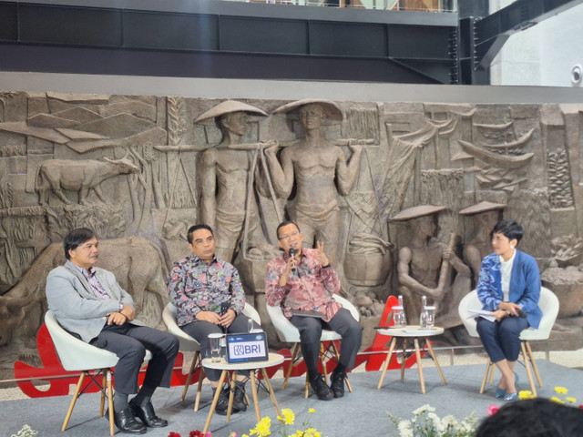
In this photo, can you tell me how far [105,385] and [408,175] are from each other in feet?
11.9

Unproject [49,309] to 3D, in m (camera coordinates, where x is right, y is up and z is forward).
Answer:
(-1.40, -0.53, 4.05)

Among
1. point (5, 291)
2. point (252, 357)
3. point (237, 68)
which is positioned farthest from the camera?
point (237, 68)

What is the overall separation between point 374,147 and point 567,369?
2.58 meters

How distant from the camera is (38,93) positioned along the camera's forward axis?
5.85m

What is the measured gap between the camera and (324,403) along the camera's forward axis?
14.1 ft

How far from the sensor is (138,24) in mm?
7891

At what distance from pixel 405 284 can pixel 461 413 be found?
2369 mm

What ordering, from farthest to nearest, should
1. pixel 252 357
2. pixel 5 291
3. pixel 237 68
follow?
pixel 237 68 → pixel 5 291 → pixel 252 357

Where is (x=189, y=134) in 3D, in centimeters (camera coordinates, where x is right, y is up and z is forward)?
(-90, 74, 615)

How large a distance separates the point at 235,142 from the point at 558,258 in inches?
129

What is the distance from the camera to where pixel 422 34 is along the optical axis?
873cm

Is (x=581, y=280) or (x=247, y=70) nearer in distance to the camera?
(x=581, y=280)

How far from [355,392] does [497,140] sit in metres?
3.31

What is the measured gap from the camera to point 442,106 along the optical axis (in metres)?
6.66

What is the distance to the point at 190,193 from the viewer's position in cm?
614

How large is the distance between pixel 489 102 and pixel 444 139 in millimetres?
685

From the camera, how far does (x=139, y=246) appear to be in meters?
5.93

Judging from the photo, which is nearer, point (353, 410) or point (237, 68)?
point (353, 410)

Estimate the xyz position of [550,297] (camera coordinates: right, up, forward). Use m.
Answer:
(1.76, -0.53, 4.74)

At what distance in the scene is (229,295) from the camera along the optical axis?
4.49 meters

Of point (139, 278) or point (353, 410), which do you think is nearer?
point (353, 410)

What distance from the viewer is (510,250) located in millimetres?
4535
